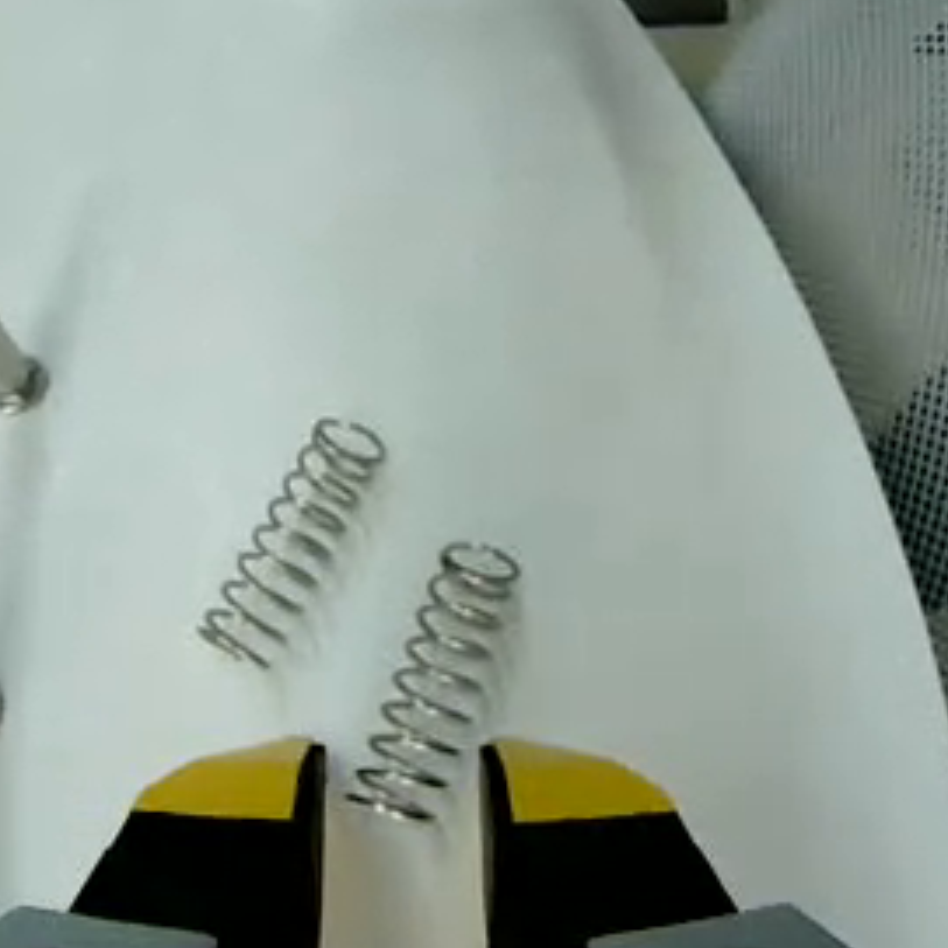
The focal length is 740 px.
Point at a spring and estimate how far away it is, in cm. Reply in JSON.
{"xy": [295, 543], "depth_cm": 14.7}
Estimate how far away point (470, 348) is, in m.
0.17
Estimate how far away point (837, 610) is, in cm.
13.0
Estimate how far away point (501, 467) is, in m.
0.15
